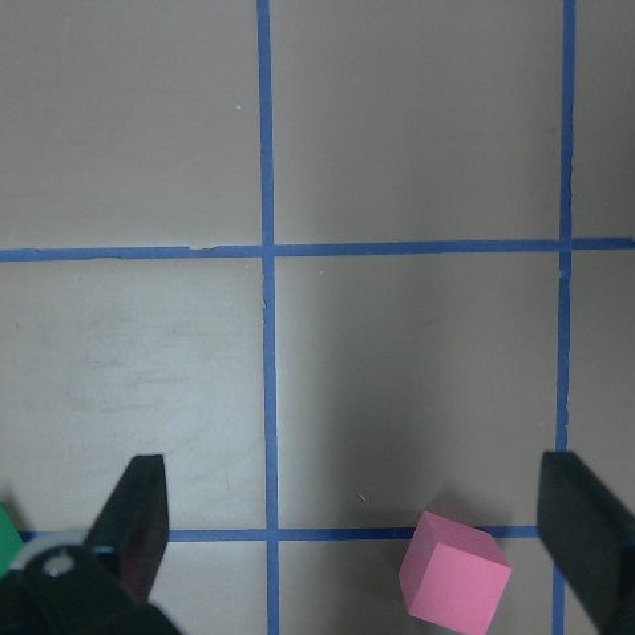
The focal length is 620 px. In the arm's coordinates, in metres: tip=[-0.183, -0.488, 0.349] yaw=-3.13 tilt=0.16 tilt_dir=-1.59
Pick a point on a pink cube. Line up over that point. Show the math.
Pink cube: pixel (453, 571)
Where the gripper would land: (329, 343)
Error right in the picture: about 0.090 m
Error up in the picture: about -0.166 m
Picture right, in the arm's axes = (cos(yaw), sin(yaw)) = (cos(-3.13), sin(-3.13)) = (-1.000, -0.012)
Picture up, in the arm's axes = (-sin(yaw), cos(yaw)) = (0.012, -1.000)
Move = error right * picture right + error up * picture up = 0.090 * (-1.000, -0.012) + (-0.166) * (0.012, -1.000) = (-0.092, 0.165) m
Target = tip + move = (-0.183, -0.488) + (-0.092, 0.165) = (-0.275, -0.323) m
Distance to move = sqrt((-0.092)^2 + 0.165^2) = 0.189 m
Lined up already (within 0.02 m)? 0.189 >= 0.02, so no
